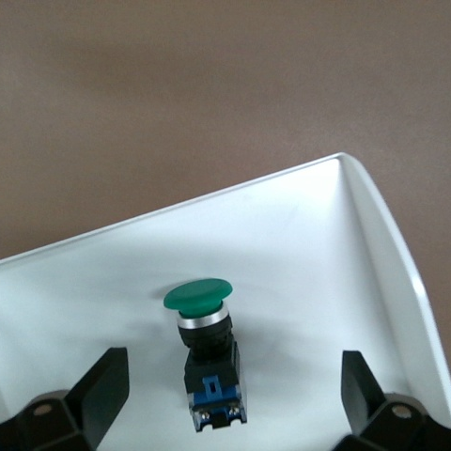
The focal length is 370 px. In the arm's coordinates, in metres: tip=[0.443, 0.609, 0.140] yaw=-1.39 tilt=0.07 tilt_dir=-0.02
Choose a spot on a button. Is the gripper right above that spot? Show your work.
Button: at (207, 348)
Going straight down, the gripper lands at: (243, 309)
Gap right in the picture ≈ -0.021 m
Gap up in the picture ≈ -0.013 m
Picture right, in the arm's axes = (cos(yaw), sin(yaw)) = (cos(-1.39), sin(-1.39)) = (0.180, -0.984)
Picture up, in the arm's axes = (-sin(yaw), cos(yaw)) = (0.984, 0.180)
Move = gap right × picture right + gap up × picture up = -0.021 × (0.180, -0.984) + (-0.013) × (0.984, 0.180) = (-0.017, 0.018) m
Goal = tip + move = (0.443, 0.609) + (-0.017, 0.018) = (0.426, 0.627) m
Length of the move = √((-0.017)² + 0.018²) = 0.025 m
Lined up (within 0.02 m)? 0.025 ≥ 0.02, so no
